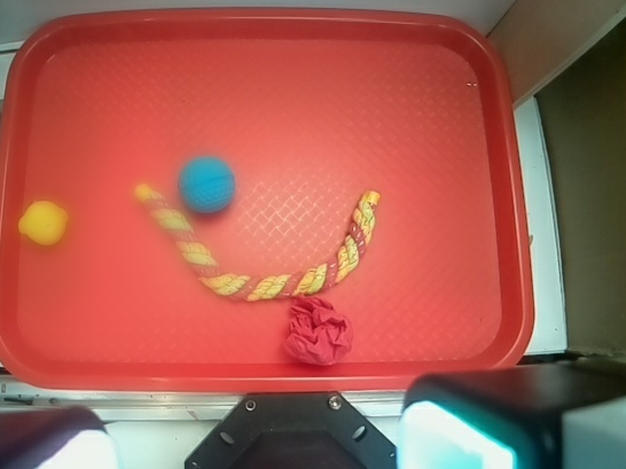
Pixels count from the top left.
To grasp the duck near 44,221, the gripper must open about 0.031 m.
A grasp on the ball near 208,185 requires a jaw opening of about 0.038 m.
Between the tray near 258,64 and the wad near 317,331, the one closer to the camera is the wad.
